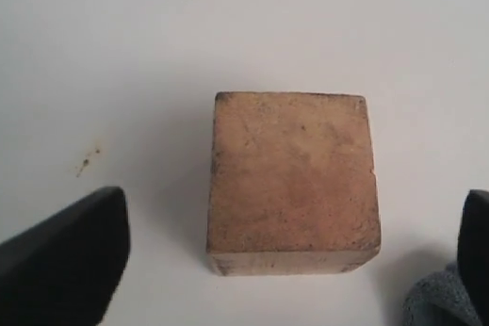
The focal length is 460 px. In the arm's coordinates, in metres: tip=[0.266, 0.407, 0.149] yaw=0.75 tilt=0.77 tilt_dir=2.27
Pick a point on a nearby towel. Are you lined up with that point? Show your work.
Nearby towel: at (426, 319)
Spot straight below the gripper: (269, 288)
Gap right in the image ≈ 0.084 m
Gap up in the image ≈ -0.015 m
Image right, in the arm's axes = (cos(yaw), sin(yaw)) = (cos(0.75), sin(0.75)) = (0.732, 0.682)
Image up, in the arm's axes = (-sin(yaw), cos(yaw)) = (-0.682, 0.732)
Move = gap right × image right + gap up × image up = 0.084 × (0.732, 0.682) + (-0.015) × (-0.682, 0.732) = (0.072, 0.046) m
Target = tip + move = (0.266, 0.407) + (0.072, 0.046) = (0.338, 0.453) m
Length of the move = √(0.072² + 0.046²) = 0.085 m
Lined up (within 0.02 m)? 0.085 ≥ 0.02, so no
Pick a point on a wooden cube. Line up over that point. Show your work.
Wooden cube: at (291, 177)
Spot straight below the gripper: (269, 288)
Gap right in the image ≈ 0.006 m
Gap up in the image ≈ 0.044 m
Image right, in the arm's axes = (cos(yaw), sin(yaw)) = (cos(0.75), sin(0.75)) = (0.732, 0.682)
Image up, in the arm's axes = (-sin(yaw), cos(yaw)) = (-0.682, 0.732)
Move = gap right × image right + gap up × image up = 0.006 × (0.732, 0.682) + 0.044 × (-0.682, 0.732) = (-0.026, 0.036) m
Target = tip + move = (0.266, 0.407) + (-0.026, 0.036) = (0.240, 0.443) m
Length of the move = √((-0.026)² + 0.036²) = 0.044 m
Lined up already (within 0.02 m)? 0.044 ≥ 0.02, so no
